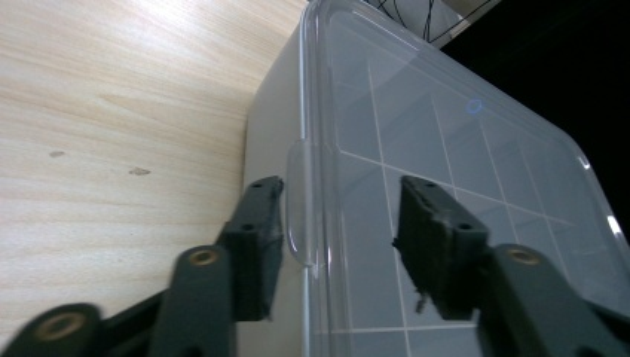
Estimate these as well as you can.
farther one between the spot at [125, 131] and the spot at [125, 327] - the spot at [125, 131]
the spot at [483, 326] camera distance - 7.1 cm
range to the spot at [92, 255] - 14.4 cm
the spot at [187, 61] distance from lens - 21.6 cm
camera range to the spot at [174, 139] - 18.9 cm
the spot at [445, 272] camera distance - 7.4 cm
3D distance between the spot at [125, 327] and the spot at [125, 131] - 14.2 cm
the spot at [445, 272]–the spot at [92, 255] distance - 14.8 cm
